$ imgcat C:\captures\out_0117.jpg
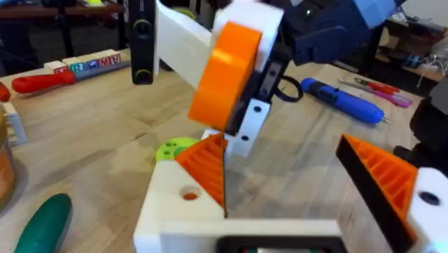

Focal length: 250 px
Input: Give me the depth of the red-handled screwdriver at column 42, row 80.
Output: About 471 mm.
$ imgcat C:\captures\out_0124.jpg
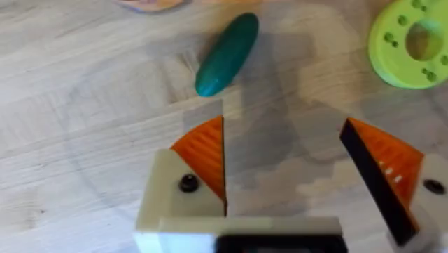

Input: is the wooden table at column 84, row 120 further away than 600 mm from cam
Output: No.
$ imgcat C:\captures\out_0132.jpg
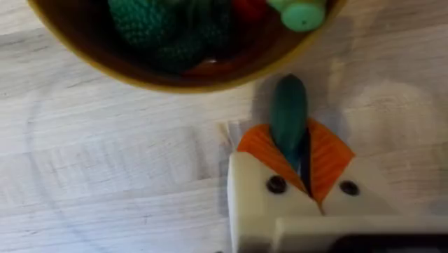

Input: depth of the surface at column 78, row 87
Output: About 206 mm.
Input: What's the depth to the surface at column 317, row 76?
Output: About 201 mm.
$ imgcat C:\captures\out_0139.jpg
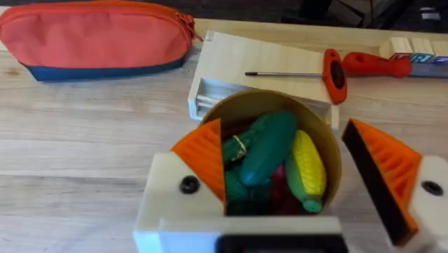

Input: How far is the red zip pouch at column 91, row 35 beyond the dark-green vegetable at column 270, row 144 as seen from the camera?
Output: About 76 mm.
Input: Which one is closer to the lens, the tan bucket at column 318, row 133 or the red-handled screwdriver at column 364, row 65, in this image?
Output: The tan bucket.
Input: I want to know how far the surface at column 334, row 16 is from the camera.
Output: About 1385 mm.
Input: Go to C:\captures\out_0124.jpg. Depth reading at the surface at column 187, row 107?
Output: About 272 mm.
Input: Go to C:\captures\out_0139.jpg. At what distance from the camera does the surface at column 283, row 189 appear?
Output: About 265 mm.
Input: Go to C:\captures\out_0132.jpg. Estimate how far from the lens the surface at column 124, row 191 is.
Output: About 214 mm.
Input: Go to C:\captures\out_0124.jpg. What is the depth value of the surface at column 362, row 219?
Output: About 281 mm.
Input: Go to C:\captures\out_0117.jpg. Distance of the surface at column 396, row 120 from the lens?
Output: About 638 mm.
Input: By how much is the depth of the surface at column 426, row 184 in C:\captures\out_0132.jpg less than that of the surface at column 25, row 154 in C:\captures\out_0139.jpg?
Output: 122 mm.
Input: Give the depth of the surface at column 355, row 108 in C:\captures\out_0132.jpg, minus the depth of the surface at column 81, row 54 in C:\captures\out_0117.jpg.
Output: -2299 mm.
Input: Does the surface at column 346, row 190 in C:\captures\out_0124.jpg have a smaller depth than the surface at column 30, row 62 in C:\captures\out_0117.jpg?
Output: Yes.
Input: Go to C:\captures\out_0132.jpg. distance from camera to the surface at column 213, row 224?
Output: About 214 mm.
